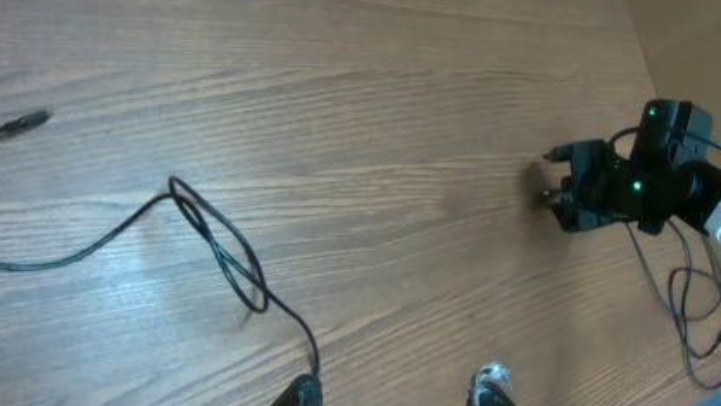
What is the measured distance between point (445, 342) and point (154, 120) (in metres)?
0.39

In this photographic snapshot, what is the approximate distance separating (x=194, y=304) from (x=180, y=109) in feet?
0.63

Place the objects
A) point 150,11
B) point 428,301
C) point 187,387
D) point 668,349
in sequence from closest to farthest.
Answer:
point 187,387 < point 150,11 < point 428,301 < point 668,349

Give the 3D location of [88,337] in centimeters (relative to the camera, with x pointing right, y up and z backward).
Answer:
(-22.5, -11.2, -48.2)

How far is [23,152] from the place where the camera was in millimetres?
496

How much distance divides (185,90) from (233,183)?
105 mm

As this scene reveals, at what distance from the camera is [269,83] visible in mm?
622

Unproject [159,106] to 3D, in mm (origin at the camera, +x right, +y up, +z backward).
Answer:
(-193, 93, -559)

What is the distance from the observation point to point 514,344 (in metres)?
0.69

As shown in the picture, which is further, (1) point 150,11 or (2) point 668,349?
(2) point 668,349

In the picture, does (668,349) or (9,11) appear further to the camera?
(668,349)

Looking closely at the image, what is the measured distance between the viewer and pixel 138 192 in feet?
1.74

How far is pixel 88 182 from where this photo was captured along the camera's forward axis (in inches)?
20.20

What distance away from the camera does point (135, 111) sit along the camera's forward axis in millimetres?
548

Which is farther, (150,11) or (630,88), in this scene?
(630,88)

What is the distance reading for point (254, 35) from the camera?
62.8cm

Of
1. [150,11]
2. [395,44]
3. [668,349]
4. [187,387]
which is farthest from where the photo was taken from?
[668,349]

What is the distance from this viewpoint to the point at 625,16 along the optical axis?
3.269ft

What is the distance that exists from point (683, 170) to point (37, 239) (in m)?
0.58

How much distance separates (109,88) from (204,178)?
0.12m

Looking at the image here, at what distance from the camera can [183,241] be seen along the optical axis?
0.54m

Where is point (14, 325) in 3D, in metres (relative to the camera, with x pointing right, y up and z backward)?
(-0.272, -0.097, -0.461)

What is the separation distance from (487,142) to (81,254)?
498mm
